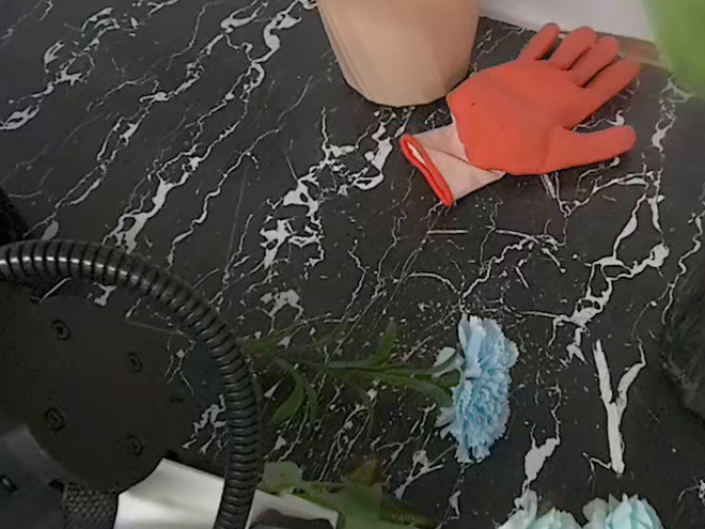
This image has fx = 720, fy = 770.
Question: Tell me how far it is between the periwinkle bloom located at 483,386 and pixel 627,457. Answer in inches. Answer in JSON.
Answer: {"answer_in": 3.9}

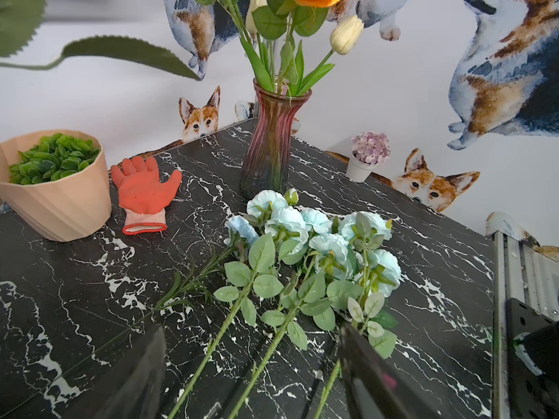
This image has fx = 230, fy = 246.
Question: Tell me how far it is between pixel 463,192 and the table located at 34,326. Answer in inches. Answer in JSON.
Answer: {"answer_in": 33.1}

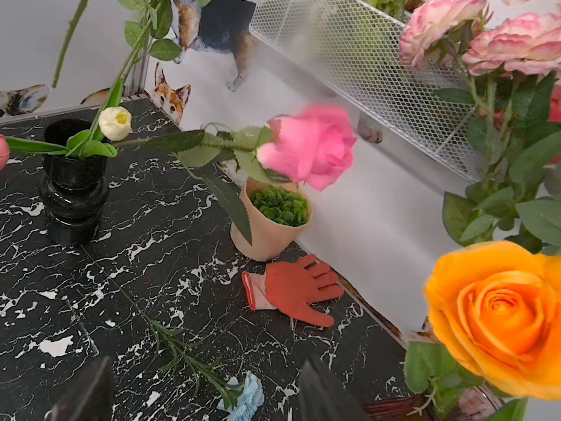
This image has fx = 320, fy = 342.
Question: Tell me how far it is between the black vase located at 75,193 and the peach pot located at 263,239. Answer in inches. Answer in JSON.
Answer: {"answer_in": 12.6}

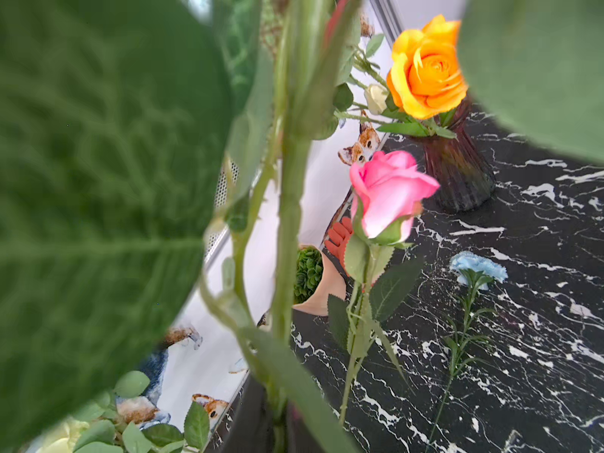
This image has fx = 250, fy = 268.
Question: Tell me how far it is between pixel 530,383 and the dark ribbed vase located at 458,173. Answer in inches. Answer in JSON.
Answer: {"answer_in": 11.5}

